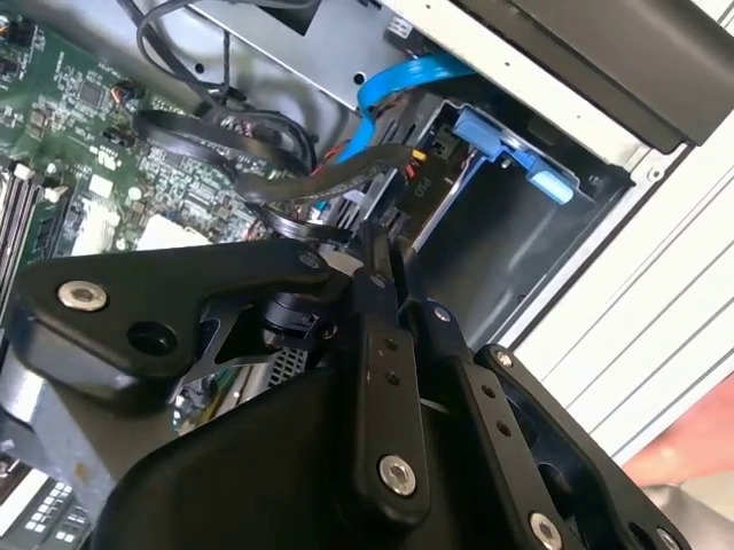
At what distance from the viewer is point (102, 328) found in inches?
2.67

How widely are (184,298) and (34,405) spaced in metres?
0.03

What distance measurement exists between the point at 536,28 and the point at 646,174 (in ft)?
0.20

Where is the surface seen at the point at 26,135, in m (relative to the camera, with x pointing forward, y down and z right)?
(0.296, -0.091, -0.223)

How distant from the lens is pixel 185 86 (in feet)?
0.95

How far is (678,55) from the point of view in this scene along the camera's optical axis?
0.439 feet

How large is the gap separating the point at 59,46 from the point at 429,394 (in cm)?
31.4

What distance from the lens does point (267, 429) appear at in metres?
0.07

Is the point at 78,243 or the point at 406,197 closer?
the point at 406,197

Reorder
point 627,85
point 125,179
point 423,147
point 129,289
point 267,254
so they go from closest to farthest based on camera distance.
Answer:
1. point 129,289
2. point 267,254
3. point 627,85
4. point 423,147
5. point 125,179

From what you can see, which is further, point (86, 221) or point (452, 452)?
point (86, 221)

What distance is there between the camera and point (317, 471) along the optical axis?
0.07 m

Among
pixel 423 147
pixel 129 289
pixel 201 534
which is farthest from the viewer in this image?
pixel 423 147

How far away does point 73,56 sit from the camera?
0.28 metres

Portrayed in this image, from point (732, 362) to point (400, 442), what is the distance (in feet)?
1.39

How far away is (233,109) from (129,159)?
0.08 meters

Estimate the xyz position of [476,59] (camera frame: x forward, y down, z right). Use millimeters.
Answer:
(134, -64, 33)

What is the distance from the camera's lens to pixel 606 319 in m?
0.35

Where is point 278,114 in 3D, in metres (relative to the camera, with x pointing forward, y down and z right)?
(0.287, -0.101, -0.055)

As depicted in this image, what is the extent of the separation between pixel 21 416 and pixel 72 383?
14 mm

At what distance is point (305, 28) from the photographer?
0.20 metres

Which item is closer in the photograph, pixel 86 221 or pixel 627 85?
pixel 627 85

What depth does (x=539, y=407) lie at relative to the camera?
104 millimetres
